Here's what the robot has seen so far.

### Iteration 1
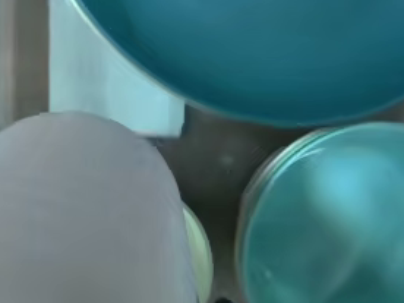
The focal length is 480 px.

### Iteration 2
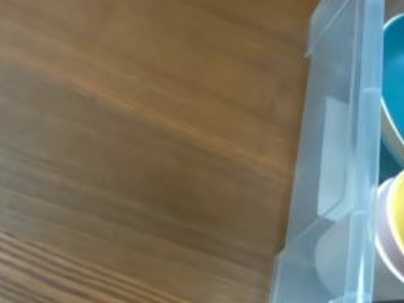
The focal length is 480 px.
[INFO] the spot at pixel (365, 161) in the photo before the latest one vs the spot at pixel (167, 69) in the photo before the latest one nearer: spot at pixel (167, 69) in the photo before the latest one
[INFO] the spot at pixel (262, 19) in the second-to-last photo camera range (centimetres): 25.7
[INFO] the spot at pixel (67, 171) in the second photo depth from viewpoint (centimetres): 33.9
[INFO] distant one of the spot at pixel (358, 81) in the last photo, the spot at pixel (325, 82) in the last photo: spot at pixel (325, 82) in the last photo
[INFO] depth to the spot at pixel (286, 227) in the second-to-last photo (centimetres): 27.0
